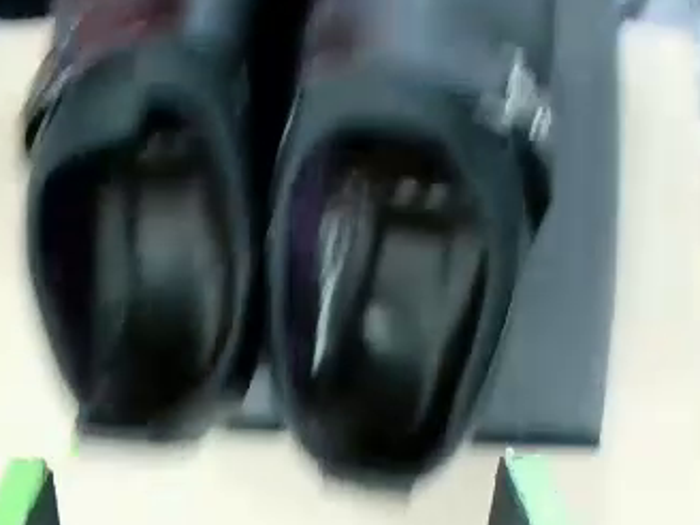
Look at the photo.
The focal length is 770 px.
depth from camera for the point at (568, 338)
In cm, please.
About 28.2 cm from the camera.
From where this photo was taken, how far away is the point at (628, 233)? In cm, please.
37.2 cm from the camera.
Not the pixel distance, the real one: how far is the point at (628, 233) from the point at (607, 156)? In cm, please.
I get 10.7 cm.
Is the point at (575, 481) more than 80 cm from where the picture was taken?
no
